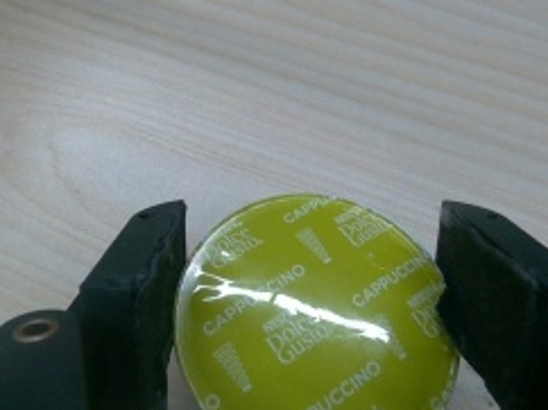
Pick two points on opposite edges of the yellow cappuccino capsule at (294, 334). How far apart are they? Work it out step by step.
Real span ≈ 4.2 cm
Edges: (177, 334), (444, 334)
Apparent span = 444 - 177 = 267 px
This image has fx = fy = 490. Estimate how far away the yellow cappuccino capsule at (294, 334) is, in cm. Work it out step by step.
Distance = focal length × real span / apparent span = 490 × 4.2 / 267 = 7.7 cm
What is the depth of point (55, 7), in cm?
17.0
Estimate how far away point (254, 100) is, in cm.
15.9
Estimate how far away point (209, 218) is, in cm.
13.7
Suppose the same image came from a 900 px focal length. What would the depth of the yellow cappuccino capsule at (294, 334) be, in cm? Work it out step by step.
Distance = focal length × real span / apparent span = 900 × 4.2 / 267 = 14.2 cm
